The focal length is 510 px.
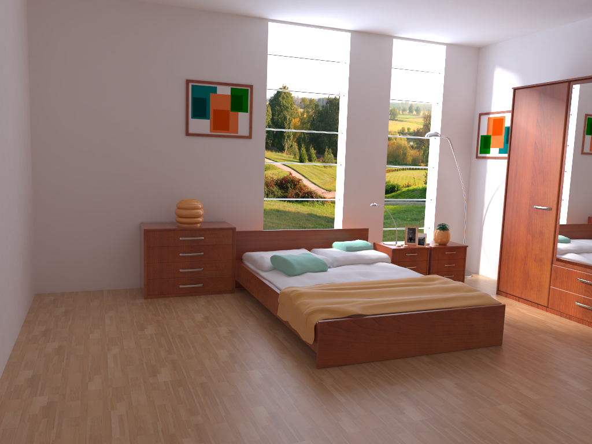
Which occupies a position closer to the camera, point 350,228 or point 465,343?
point 465,343

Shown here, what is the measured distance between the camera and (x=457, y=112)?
5.90 meters

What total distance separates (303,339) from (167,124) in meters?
2.55

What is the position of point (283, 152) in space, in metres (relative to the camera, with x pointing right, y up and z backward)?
(-0.18, 1.00, -7.39)

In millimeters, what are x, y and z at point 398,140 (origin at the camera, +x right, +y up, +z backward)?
(1528, 1225, -7676)

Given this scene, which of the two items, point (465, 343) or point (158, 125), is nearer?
point (465, 343)

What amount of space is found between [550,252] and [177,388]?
3.36m

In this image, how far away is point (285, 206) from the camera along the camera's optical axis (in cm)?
750

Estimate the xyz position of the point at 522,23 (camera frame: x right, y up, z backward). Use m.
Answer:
(2.14, 1.87, -4.84)

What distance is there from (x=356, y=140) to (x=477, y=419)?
3465mm

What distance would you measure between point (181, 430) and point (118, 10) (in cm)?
366

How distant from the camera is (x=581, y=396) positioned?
2856 millimetres

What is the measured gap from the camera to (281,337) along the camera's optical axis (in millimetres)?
3624

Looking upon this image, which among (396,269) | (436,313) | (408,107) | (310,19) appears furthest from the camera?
(408,107)

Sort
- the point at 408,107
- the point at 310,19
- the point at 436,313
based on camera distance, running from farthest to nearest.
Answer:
the point at 408,107
the point at 310,19
the point at 436,313

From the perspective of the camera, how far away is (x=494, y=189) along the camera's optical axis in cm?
571

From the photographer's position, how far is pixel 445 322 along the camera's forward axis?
11.2 feet

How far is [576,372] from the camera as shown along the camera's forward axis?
319 cm

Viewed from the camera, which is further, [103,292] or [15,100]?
[103,292]

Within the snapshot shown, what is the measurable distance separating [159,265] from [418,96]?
16.0 feet

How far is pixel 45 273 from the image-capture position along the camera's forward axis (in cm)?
453

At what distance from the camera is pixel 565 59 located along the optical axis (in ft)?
15.8

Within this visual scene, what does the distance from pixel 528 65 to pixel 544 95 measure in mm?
915
